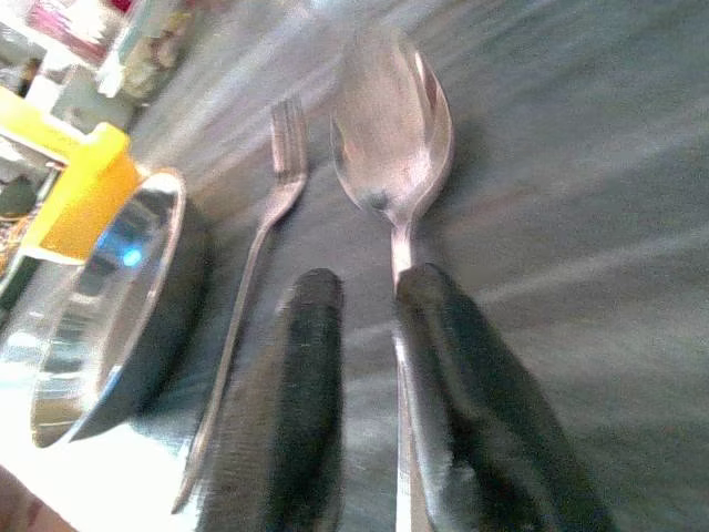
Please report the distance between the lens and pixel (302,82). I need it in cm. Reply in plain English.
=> 24.2 cm from the camera.
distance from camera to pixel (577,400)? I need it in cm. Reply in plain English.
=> It's about 8.2 cm away.
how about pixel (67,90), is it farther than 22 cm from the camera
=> yes
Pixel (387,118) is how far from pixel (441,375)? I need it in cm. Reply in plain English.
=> Estimated: 8.8 cm.
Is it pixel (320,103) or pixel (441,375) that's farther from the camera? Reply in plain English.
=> Pixel (320,103).
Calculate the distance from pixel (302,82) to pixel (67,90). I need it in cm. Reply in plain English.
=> Somewhere around 46.5 cm.
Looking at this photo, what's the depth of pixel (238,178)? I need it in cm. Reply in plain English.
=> Close to 25.0 cm.
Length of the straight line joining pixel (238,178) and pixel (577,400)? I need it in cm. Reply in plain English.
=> I get 21.1 cm.
